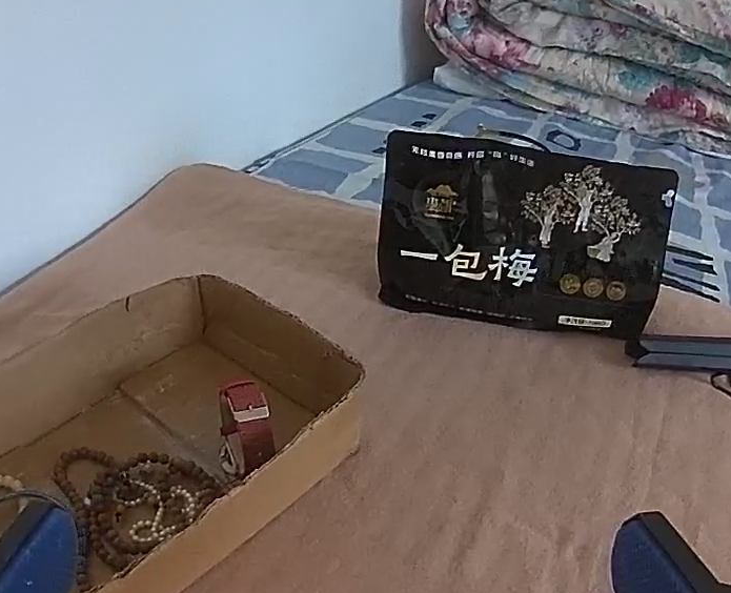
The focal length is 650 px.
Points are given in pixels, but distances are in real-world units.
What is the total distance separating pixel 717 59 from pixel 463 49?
0.475 meters

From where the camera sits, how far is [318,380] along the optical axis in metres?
0.418

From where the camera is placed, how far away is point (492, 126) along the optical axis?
1.050 m

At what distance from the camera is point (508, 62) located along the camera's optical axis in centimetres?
112.6

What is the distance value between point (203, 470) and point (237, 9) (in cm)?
59.6

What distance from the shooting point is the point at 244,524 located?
32.8cm

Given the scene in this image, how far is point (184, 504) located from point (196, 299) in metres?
0.165

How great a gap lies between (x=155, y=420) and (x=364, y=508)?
0.151 m

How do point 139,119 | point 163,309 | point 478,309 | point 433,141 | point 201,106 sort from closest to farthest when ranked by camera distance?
point 163,309
point 433,141
point 478,309
point 139,119
point 201,106

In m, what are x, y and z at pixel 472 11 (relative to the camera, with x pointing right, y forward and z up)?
(0.203, 1.116, 0.533)

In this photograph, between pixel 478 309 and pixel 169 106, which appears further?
pixel 169 106

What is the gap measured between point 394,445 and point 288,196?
0.370 metres

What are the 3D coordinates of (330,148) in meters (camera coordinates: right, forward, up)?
(-0.049, 0.919, 0.214)

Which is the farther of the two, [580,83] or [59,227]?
[580,83]

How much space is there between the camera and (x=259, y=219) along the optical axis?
666 millimetres

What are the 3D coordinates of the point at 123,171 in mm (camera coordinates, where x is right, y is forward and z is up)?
(-260, 656, 136)

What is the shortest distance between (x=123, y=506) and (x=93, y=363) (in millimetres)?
113

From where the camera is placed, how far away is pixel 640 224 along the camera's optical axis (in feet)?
1.601

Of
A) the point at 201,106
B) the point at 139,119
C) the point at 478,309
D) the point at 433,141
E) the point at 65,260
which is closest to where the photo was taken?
the point at 433,141

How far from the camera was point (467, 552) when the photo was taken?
1.138 feet

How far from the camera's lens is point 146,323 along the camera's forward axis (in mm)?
444

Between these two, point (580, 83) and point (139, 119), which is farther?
point (580, 83)

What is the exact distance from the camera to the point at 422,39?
1277mm
